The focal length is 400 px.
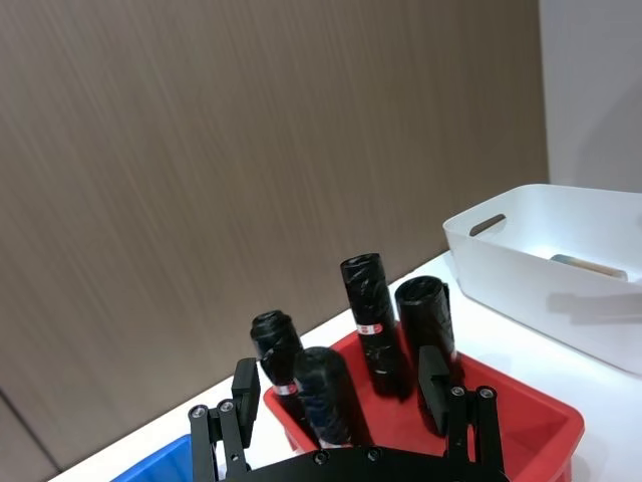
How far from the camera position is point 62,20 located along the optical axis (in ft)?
1.347

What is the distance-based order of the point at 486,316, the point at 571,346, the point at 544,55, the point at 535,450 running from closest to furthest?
the point at 535,450 < the point at 571,346 < the point at 486,316 < the point at 544,55

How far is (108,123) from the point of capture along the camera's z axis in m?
0.448

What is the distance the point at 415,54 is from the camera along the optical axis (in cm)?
63.5

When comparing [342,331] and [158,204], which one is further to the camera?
[342,331]

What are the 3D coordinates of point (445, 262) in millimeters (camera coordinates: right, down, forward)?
(224, 49, 717)

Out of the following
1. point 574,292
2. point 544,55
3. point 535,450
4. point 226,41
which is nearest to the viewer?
point 535,450

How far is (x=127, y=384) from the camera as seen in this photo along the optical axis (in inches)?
20.13

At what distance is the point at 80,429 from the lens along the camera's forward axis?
0.492 metres

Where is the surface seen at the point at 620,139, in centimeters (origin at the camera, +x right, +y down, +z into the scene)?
(55.3, -17.9, 72.6)

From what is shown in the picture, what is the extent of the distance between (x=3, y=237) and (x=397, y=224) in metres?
0.542

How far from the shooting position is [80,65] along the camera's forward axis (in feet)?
1.395

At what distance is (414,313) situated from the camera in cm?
33.3

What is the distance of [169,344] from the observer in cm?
52.9

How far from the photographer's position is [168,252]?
0.506m

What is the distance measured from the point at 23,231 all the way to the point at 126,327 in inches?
6.33

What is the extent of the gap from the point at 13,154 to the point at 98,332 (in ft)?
0.732

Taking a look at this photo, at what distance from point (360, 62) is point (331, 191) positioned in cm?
19.6

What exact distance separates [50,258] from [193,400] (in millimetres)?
265

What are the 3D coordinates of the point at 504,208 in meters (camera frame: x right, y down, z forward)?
(0.289, -0.043, 0.626)

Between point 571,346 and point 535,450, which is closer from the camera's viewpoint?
point 535,450

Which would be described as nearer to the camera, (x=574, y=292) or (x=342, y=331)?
(x=574, y=292)

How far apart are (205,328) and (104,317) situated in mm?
127
